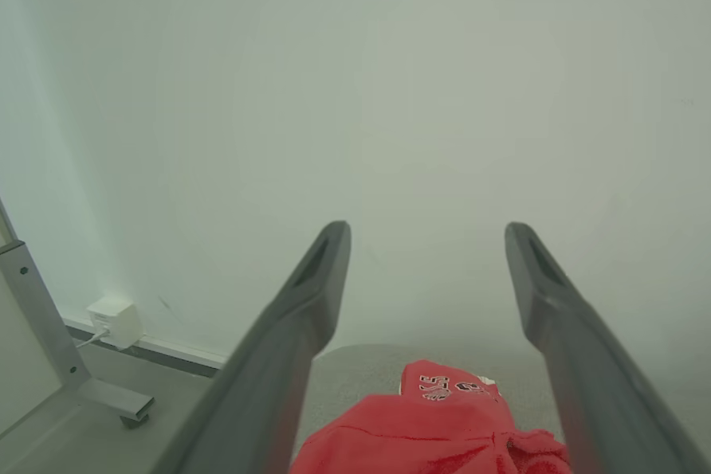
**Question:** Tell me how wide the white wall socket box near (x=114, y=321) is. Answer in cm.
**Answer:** 9.7

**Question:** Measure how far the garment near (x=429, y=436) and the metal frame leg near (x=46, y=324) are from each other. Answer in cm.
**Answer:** 82.0

